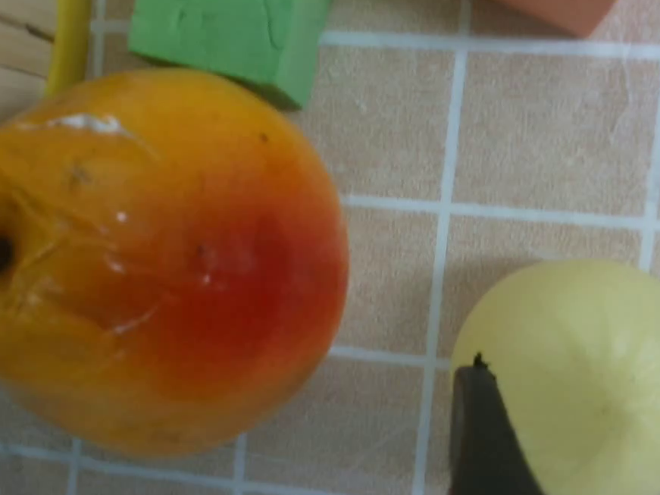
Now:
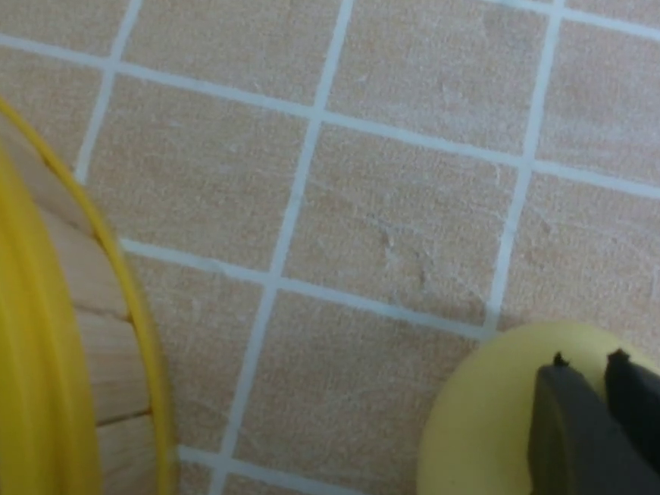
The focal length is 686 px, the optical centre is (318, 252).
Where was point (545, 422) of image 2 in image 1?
on the gripper
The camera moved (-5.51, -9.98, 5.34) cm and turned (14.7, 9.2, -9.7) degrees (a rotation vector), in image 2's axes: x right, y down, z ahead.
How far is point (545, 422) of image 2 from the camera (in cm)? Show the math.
Match in image 1: it moves with the camera, so can't triangulate
Depth by eye ≈ 9.9 cm
